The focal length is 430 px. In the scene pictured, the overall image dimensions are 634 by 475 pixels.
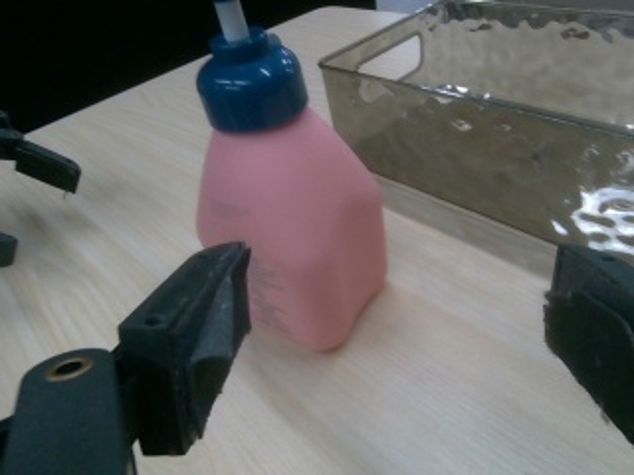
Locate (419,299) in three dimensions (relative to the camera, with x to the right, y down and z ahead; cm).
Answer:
(5.5, 3.3, 22.6)

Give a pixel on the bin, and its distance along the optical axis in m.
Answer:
(551, 187), 0.209 m

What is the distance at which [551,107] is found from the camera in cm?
33.3

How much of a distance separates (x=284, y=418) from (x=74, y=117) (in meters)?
0.454

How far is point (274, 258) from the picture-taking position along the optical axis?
0.569 ft

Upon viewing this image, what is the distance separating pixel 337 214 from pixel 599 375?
113 mm

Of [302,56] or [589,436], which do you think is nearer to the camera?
[589,436]

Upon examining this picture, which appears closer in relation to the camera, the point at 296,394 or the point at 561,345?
the point at 561,345

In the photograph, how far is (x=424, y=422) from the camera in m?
0.179

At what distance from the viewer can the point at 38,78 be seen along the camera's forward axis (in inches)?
34.43

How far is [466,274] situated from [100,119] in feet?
1.417

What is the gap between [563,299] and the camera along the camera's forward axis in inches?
3.49

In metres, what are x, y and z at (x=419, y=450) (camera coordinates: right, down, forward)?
(0.042, 0.087, 0.171)

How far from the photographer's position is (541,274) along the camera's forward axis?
222mm

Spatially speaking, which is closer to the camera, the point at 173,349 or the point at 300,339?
the point at 173,349

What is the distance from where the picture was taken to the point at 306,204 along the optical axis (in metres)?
0.165

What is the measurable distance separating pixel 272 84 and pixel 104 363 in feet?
0.355

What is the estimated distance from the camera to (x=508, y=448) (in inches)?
6.45

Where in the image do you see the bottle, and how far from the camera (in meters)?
(286, 228), 0.167 meters
